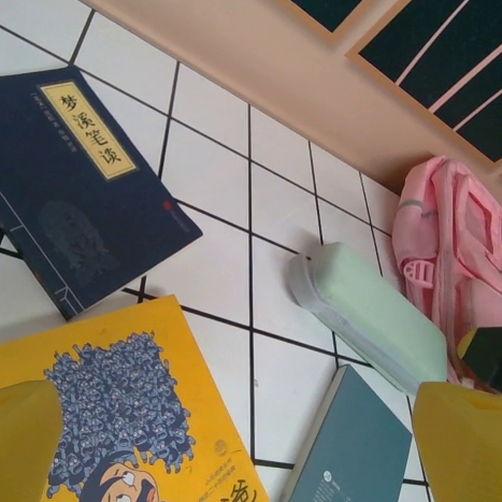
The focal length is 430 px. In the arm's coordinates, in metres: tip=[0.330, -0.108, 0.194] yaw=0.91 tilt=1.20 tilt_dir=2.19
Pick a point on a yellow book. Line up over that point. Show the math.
Yellow book: pixel (104, 395)
Spot straight below the gripper: (31, 486)
Offset right in the image ≈ 0.028 m
Offset up in the image ≈ 0.050 m
Image right, in the arm's axes = (cos(yaw), sin(yaw)) = (cos(0.91), sin(0.91)) = (0.614, 0.790)
Image up, in the arm's axes = (-sin(yaw), cos(yaw)) = (-0.790, 0.614)
Move = offset right × image right + offset up × image up = 0.028 × (0.614, 0.790) + 0.050 × (-0.790, 0.614) = (-0.022, 0.053) m
New position = tip + move = (0.330, -0.108) + (-0.022, 0.053) = (0.308, -0.055) m
Length of the move = √((-0.022)² + 0.053²) = 0.057 m
Already lined up (within 0.02 m)? 0.057 ≥ 0.02, so no
